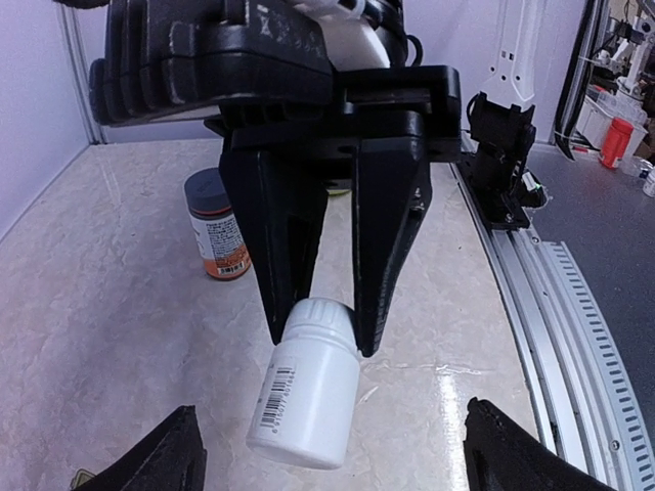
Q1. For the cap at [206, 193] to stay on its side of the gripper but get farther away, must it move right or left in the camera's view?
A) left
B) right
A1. A

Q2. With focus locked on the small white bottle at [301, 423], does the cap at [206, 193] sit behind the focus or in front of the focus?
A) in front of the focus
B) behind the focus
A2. B

